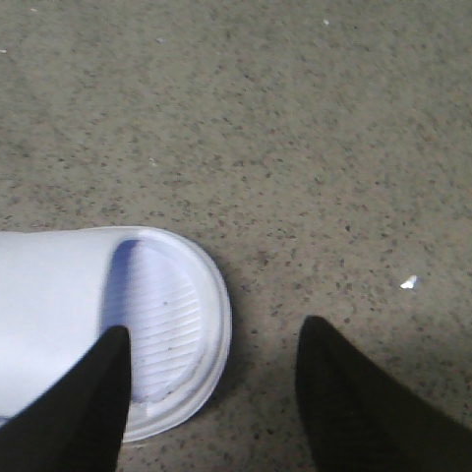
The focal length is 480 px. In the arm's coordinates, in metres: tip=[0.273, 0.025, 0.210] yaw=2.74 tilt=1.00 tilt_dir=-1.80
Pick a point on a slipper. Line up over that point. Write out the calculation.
Slipper: pixel (0, 310)
Going straight down, the gripper lands at: (279, 434)
Error right in the image ≈ -0.096 m
Error up in the image ≈ 0.043 m
Image right, in the arm's axes = (cos(yaw), sin(yaw)) = (cos(2.74), sin(2.74)) = (-0.920, 0.391)
Image up, in the arm's axes = (-sin(yaw), cos(yaw)) = (-0.391, -0.920)
Move = error right × image right + error up × image up = -0.096 × (-0.920, 0.391) + 0.043 × (-0.391, -0.920) = (0.072, -0.077) m
New position = tip + move = (0.273, 0.025) + (0.072, -0.077) = (0.345, -0.052) m
Length of the move = √(0.072² + (-0.077)²) = 0.105 m
Lined up to begin with (within 0.02 m)? 0.105 ≥ 0.02, so no
